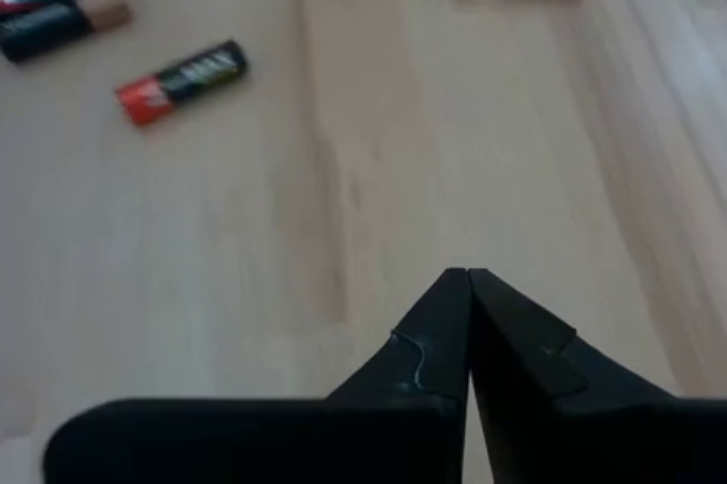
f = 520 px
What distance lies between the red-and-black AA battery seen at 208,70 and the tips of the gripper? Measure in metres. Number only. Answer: 0.142
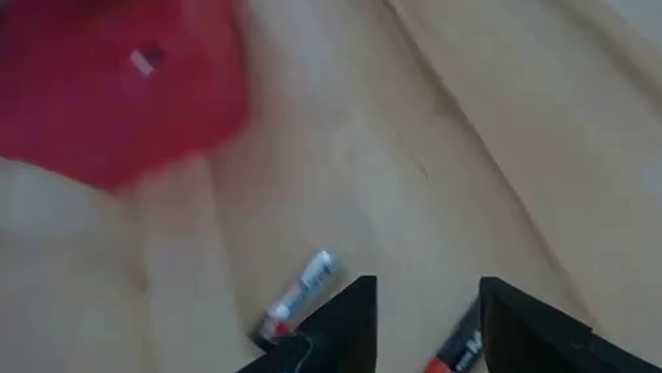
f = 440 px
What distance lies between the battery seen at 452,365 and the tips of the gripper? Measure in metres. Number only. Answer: 0.064
